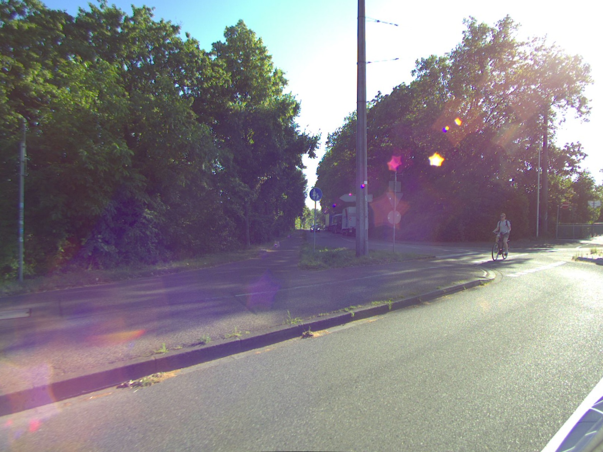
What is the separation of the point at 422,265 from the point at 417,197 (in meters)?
23.2

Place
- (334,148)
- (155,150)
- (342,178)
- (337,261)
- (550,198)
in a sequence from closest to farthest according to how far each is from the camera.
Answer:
1. (155,150)
2. (337,261)
3. (550,198)
4. (334,148)
5. (342,178)

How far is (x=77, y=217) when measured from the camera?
9.58 m

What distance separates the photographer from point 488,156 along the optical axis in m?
32.4

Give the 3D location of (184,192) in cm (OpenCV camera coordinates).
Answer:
(-500, -139, 1600)

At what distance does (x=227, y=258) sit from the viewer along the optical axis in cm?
1349

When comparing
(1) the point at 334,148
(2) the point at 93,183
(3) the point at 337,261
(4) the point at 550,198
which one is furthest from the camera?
(1) the point at 334,148

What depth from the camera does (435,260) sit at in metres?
14.2

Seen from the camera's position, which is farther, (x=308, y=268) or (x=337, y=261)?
(x=337, y=261)

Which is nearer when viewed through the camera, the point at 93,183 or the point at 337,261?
the point at 93,183

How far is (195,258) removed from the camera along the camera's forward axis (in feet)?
45.4

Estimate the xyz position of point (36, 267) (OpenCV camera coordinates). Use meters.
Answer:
(-6.32, 0.95, 8.91)

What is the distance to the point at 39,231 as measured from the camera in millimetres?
9079

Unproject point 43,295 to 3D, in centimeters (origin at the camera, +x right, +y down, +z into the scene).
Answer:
(-463, 120, 672)

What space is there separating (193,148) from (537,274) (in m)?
10.2

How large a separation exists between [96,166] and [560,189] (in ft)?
134

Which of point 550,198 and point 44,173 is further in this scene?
point 550,198

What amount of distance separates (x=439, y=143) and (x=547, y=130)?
10967 mm

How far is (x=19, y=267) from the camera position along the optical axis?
8.18 m

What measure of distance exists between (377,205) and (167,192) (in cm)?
3174

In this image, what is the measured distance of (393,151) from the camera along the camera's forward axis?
38.9 m

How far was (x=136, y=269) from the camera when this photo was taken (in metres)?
9.93

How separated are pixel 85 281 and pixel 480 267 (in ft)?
36.9
